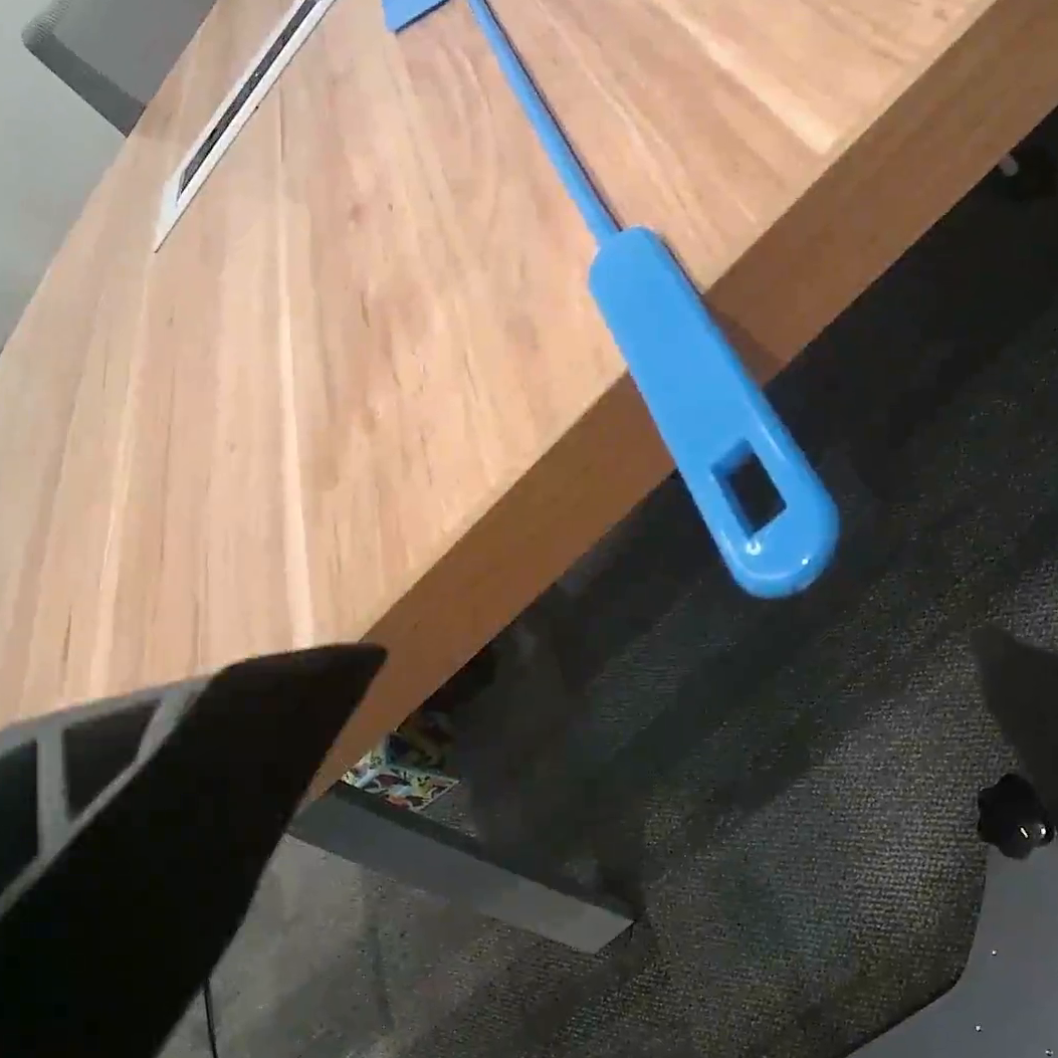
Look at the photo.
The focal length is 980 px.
Edge to edge, how wide is the handle near 764,503 (millimeters)?
Answer: 22mm
How far into the scene is the handle near 764,503, counting from the camera?
Options: 108mm | 66mm | 178mm
Answer: 178mm
